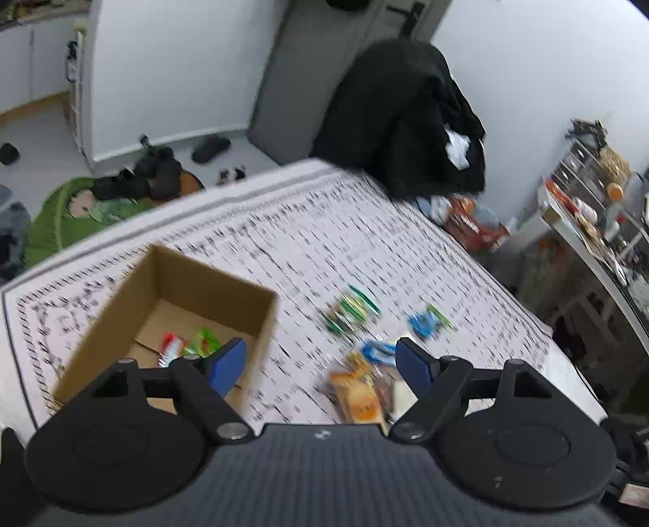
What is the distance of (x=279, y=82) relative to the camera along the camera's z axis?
1.309m

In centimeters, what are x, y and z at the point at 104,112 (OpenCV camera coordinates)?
(-87.9, -64.1, 86.1)

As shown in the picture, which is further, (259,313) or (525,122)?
(525,122)

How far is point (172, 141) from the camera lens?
1.229 metres

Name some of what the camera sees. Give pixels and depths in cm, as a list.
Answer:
- green-striped packet (351, 310): 40.6 cm
- orange packet (359, 399): 29.5 cm
- blue-green packet (428, 322): 43.2 cm
- red-and-white packet (171, 348): 28.5 cm
- green packet (206, 339): 29.2 cm
- blue packet (377, 351): 36.4 cm

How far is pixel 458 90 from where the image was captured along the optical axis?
2.242ft

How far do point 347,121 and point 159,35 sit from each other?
92.6 cm

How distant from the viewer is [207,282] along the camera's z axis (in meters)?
0.301

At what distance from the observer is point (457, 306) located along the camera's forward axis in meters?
0.506

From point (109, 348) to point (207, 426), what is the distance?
25.6cm

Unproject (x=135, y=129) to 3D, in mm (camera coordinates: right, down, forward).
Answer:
(-821, -621, 1038)

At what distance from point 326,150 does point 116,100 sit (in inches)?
37.34

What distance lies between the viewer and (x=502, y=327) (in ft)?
1.659

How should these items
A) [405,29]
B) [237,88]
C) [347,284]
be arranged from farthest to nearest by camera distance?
[237,88] → [405,29] → [347,284]

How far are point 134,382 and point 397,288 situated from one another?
455mm

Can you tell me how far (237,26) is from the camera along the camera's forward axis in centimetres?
99.2

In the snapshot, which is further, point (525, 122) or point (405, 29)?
point (405, 29)

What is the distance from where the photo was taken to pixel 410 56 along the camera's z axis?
1.724 feet
